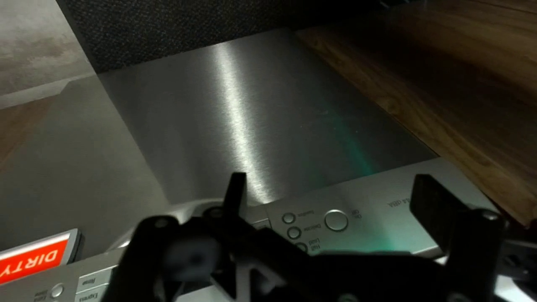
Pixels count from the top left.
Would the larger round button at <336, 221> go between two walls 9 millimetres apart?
no
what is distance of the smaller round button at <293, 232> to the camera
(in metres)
I'd estimate 0.283 metres.
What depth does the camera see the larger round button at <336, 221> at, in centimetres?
The camera is 28.5 centimetres from the larger round button at <336, 221>.
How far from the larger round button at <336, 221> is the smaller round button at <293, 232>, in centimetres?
~4.1 centimetres
